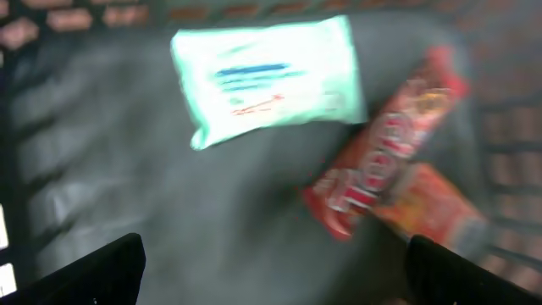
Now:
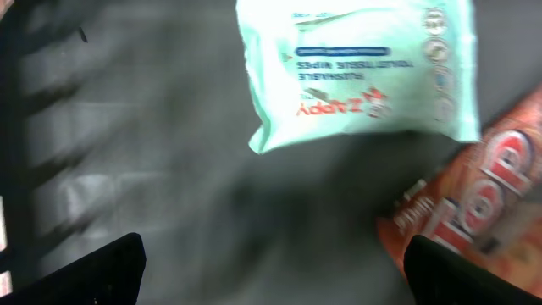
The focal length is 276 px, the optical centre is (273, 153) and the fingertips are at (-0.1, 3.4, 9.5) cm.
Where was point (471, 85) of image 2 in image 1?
[355, 83]
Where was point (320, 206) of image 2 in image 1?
[256, 184]
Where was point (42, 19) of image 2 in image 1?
[24, 72]
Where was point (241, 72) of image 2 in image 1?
[178, 95]
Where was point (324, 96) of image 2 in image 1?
[240, 102]
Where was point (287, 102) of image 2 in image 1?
[216, 109]
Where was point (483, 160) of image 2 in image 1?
[373, 136]
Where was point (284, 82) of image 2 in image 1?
[213, 95]
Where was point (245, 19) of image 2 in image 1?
[181, 55]
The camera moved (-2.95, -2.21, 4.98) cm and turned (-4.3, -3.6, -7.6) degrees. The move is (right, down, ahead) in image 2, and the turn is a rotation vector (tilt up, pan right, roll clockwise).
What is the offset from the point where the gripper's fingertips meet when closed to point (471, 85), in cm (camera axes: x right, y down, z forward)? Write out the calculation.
In image 1: (355, 83)
Lens distortion: small
With the camera's turn undone = (355, 83) rotated by (4.3, 3.6, 7.6) degrees = (387, 72)
Disparity in x = 387 − 471 = -84 px
Pixels from centre = 387 − 273 = 114 px
Depth = (focal length × move right − pixels from centre × move ahead) / disparity = (276 × (-2.95) − 114 × 4.98) / (-84) = (-814.2 − 567.72) / (-84) = -1381.92 / (-84) = 16.5 cm
Right of the camera = (x − centre x) × depth / focal length = (471 − 273) × 16.5 / 276 = 11.8 cm
Down from the camera = (y − centre y) × depth / focal length = (85 − 153) × 16.5 / 276 = -4.1 cm
Offset = (right, down, depth) − fingertips = (11.8, -4.1, 16.5) − (-0.1, 3.4, 9.5) = (11.9, -7.5, 7.0) cm
Would closing now pinch that exact spot? no
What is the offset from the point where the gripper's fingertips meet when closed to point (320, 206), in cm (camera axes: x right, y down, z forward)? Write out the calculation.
In image 1: (256, 184)
Lens distortion: small
With the camera's turn undone = (256, 184) rotated by (4.3, 3.6, 7.6) degrees = (271, 162)
Disparity in x = 271 − 320 = -49 px
Pixels from centre = 271 − 273 = -2 px
Depth = (focal length × move right − pixels from centre × move ahead) / disparity = (276 × (-2.95) − (-2) × 4.98) / (-49) = (-814.2 − (-9.96)) / (-49) = -804.24 / (-49) = 16.4 cm
Right of the camera = (x − centre x) × depth / focal length = (320 − 273) × 16.4 / 276 = 2.8 cm
Down from the camera = (y − centre y) × depth / focal length = (206 − 153) × 16.4 / 276 = 3.1 cm
Offset = (right, down, depth) − fingertips = (2.8, 3.1, 16.4) − (-0.1, 3.4, 9.5) = (2.9, -0.3, 6.9) cm
Would closing now pinch that exact spot? no
